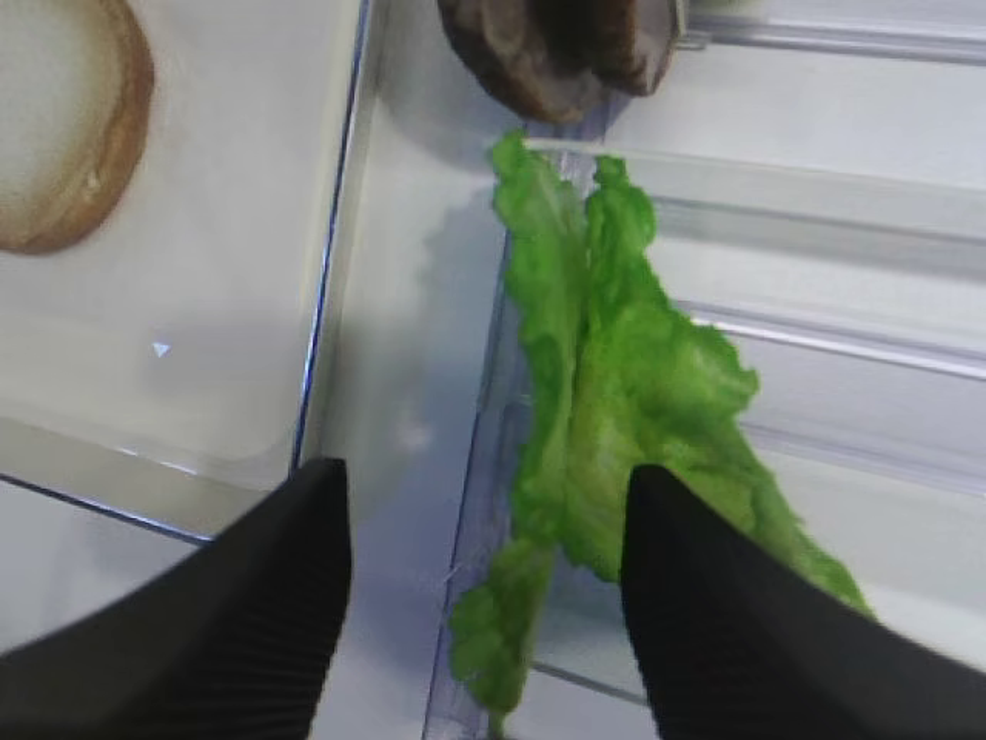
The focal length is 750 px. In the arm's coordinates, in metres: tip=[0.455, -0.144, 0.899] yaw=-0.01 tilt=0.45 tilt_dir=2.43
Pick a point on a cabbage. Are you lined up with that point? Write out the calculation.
Cabbage: pixel (677, 401)
Going straight down, the gripper lands at: (608, 409)
Offset right in the image ≈ 0.028 m
Offset up in the image ≈ 0.017 m
Image right, in the arm's axes = (cos(yaw), sin(yaw)) = (cos(-0.01), sin(-0.01)) = (1.000, -0.010)
Image up, in the arm's axes = (-sin(yaw), cos(yaw)) = (0.010, 1.000)
Move = offset right · image right + offset up · image up = 0.028 · (1.000, -0.010) + 0.017 · (0.010, 1.000) = (0.028, 0.017) m
Target = tip + move = (0.455, -0.144) + (0.028, 0.017) = (0.483, -0.127) m
Length of the move = √(0.028² + 0.017²) = 0.033 m
Lined up (within 0.02 m)? 0.033 ≥ 0.02, so no
